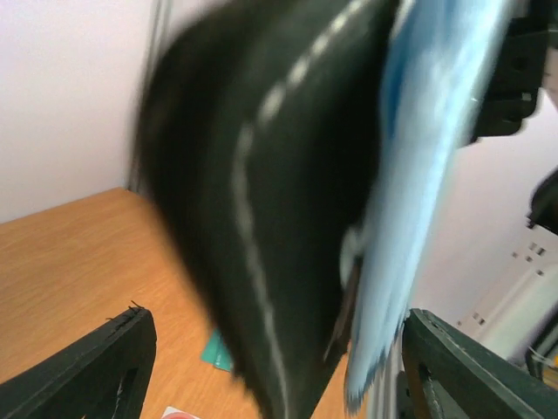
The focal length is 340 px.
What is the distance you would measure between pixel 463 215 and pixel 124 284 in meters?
0.651

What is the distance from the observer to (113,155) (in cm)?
81.5

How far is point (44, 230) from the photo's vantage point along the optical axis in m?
0.635

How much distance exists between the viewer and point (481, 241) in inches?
26.85

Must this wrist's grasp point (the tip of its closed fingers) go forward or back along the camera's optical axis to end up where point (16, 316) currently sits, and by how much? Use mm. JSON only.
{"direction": "forward", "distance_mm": 366}

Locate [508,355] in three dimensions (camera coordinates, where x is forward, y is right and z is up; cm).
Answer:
(39.8, 27.4, -17.5)

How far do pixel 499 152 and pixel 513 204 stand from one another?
106 mm

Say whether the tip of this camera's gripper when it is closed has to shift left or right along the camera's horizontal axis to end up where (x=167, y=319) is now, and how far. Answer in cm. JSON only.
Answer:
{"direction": "left", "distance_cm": 17.3}

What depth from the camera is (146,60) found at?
78.3 cm

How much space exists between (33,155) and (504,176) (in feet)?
2.864

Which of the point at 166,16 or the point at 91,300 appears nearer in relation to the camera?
the point at 91,300

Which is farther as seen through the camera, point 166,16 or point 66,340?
point 166,16

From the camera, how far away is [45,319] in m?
0.470

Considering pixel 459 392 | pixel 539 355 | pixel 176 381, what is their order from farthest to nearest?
pixel 539 355 → pixel 176 381 → pixel 459 392

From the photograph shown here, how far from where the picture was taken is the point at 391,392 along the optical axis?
1.813ft

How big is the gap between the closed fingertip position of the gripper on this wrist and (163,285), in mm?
559

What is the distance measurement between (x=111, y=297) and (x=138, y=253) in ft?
0.423

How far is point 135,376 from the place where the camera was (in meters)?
0.081

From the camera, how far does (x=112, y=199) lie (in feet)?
2.658

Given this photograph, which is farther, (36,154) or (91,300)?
(36,154)

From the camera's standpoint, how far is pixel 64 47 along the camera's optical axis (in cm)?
59.0

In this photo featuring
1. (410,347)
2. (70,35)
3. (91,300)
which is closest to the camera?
(410,347)

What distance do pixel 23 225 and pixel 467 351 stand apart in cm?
75.5

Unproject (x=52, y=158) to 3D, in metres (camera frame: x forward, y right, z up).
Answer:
(0.659, -0.436, 0.095)

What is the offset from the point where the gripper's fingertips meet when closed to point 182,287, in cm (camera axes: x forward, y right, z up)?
(52.1, -17.0, -11.2)

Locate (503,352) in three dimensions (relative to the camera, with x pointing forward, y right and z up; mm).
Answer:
(394, 265, -169)

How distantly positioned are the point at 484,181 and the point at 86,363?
730mm
